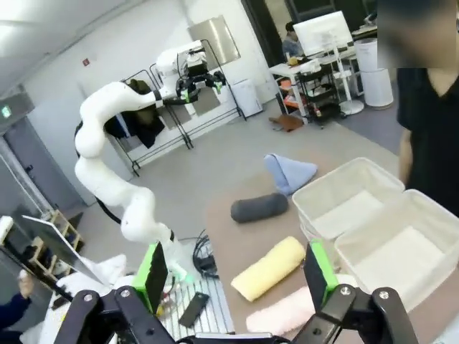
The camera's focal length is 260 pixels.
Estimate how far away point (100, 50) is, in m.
3.617
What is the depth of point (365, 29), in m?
3.364
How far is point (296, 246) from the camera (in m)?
0.694
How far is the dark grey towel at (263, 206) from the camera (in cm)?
94.4
